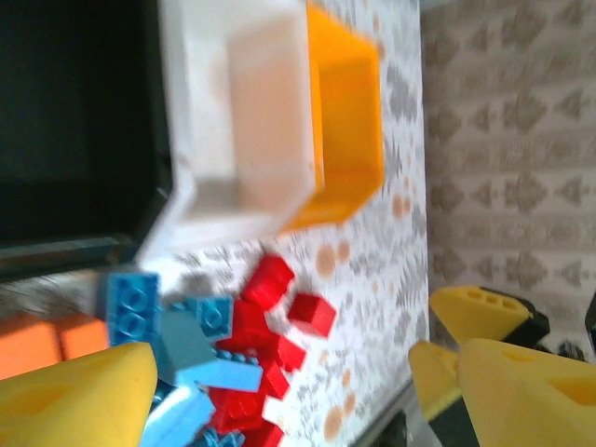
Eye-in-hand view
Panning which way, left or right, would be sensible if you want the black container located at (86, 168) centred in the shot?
left
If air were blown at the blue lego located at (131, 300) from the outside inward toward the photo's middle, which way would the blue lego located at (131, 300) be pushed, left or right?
right
